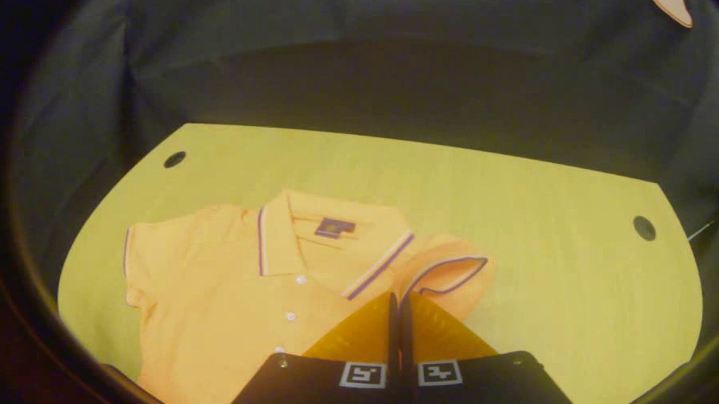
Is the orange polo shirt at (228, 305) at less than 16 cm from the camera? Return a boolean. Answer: False
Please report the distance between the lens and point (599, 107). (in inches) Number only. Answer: 9.6
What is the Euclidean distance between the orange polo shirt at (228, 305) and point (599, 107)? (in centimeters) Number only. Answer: 57.6
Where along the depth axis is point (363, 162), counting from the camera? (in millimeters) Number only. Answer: 381
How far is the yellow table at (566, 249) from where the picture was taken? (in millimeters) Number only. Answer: 225
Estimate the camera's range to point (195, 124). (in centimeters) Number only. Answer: 54.8
